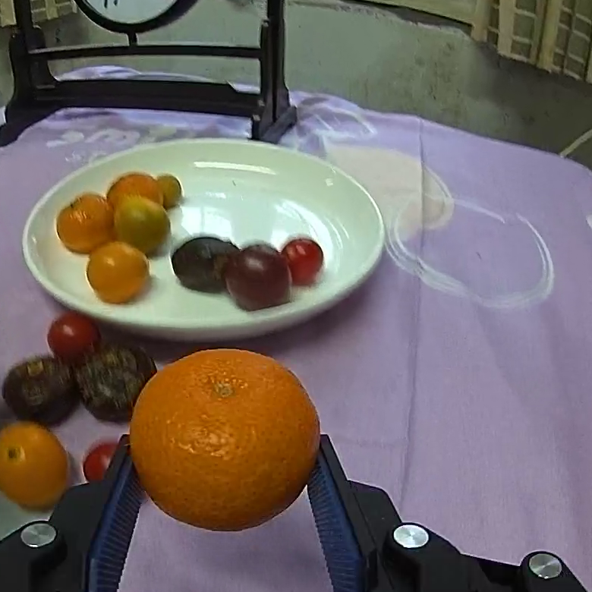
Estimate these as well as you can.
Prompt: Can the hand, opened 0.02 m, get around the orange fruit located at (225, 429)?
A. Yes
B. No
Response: B. No

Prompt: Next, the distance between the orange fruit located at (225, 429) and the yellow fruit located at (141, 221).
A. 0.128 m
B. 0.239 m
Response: B. 0.239 m

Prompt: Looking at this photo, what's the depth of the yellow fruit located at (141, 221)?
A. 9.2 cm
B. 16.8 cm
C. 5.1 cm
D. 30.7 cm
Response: D. 30.7 cm

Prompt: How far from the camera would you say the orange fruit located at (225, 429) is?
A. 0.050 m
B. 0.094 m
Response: B. 0.094 m

